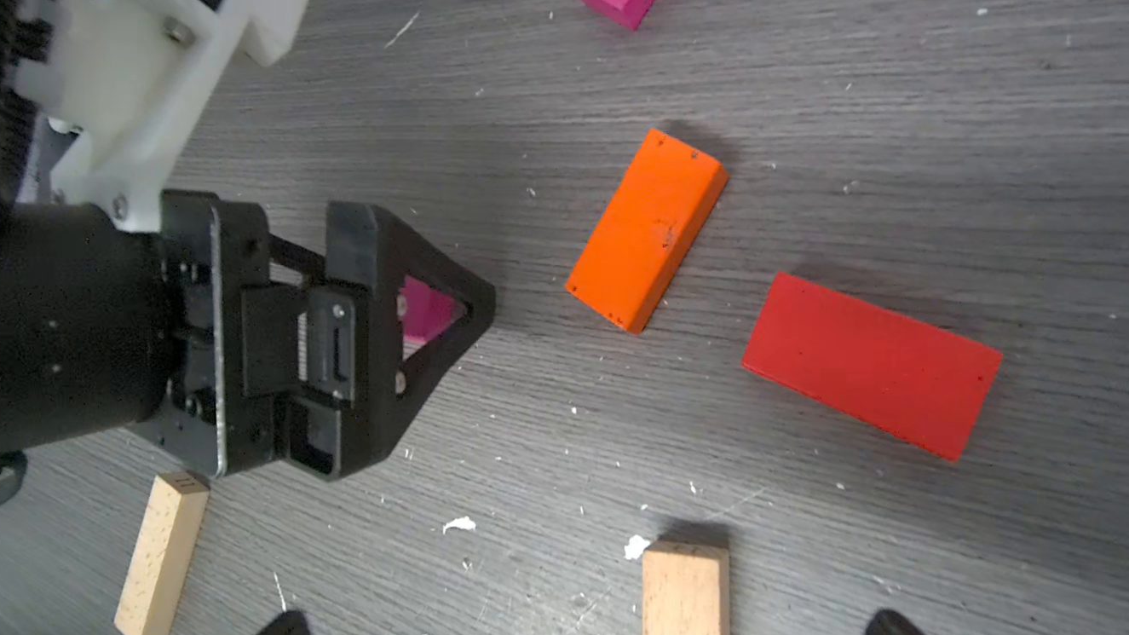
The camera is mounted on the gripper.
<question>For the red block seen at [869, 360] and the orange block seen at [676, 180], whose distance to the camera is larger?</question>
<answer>The orange block is more distant.</answer>
